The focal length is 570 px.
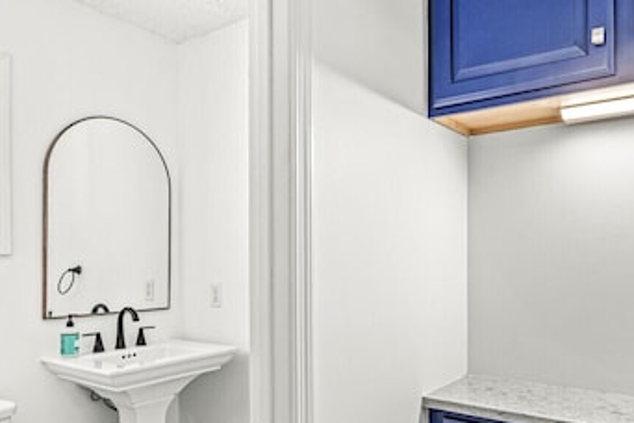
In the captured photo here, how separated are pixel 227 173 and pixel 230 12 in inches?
30.1

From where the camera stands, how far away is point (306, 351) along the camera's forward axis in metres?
1.30

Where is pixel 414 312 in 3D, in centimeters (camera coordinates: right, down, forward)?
(30, 31, 172)

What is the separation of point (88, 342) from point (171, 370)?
0.49 m

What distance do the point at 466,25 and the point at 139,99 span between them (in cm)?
183

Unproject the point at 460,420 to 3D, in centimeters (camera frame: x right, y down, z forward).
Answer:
(43, 62, 161)

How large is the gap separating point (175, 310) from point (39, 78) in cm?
127

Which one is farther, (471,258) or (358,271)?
(471,258)

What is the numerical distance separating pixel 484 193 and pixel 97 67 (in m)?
1.93

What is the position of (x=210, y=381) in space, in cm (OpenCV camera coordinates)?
(-54, 88, 290)

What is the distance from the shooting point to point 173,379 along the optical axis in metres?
2.50

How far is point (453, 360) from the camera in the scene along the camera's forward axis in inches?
75.2

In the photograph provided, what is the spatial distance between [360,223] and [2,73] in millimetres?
1796

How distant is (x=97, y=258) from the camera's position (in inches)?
108

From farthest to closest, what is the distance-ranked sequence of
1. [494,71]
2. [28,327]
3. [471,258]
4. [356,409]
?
[28,327], [471,258], [494,71], [356,409]

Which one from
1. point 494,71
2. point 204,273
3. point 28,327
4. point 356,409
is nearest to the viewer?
point 356,409

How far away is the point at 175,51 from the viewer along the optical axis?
126 inches

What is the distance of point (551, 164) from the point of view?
1.89 m

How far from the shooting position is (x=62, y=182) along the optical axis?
2656mm

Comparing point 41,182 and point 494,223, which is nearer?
point 494,223

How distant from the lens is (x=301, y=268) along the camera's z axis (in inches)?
51.7

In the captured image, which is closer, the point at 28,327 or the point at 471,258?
the point at 471,258

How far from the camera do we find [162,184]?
10.0 feet
